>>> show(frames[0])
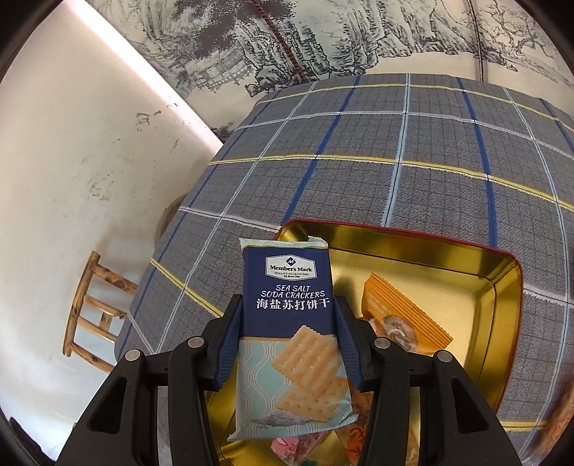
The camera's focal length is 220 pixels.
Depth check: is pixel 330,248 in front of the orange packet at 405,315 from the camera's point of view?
No

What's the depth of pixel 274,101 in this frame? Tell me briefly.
That's 0.435m.

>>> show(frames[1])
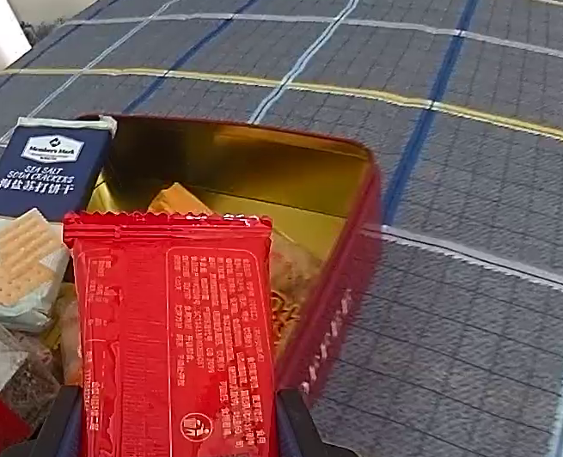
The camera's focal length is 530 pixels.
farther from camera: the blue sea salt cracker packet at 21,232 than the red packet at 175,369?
Yes

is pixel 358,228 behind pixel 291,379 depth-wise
Yes

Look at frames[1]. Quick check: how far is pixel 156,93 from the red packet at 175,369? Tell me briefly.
Close to 0.307m.

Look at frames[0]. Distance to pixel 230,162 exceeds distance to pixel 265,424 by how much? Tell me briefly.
My estimate is 0.290m.

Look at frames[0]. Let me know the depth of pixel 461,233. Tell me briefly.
It's 0.144m away.

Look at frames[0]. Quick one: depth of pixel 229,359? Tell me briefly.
Estimated at 0.082m.

